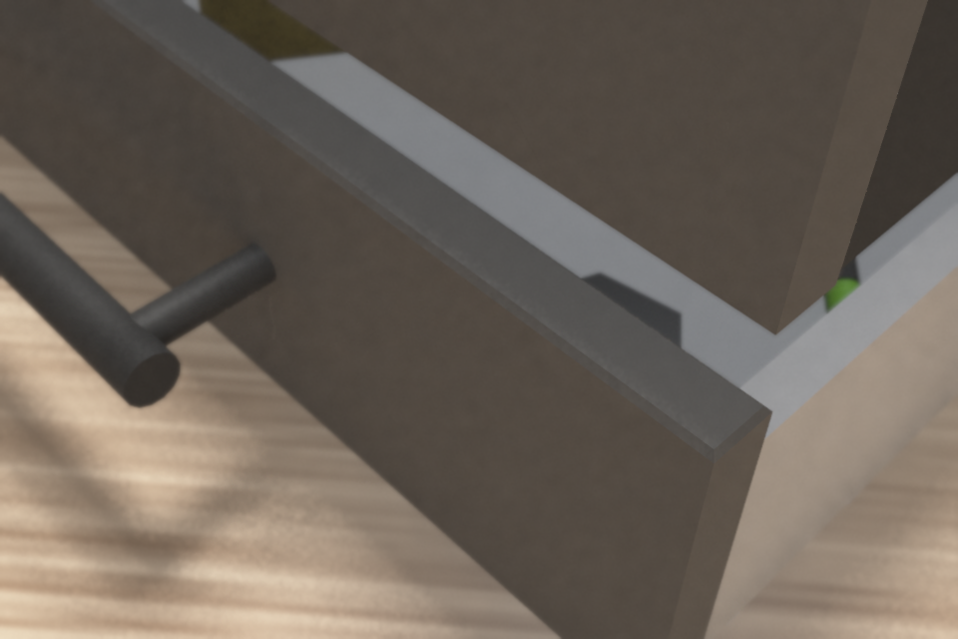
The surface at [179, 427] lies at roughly 10.2in from the camera.
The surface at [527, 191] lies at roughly 11.4in from the camera.
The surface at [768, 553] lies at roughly 8.2in from the camera.
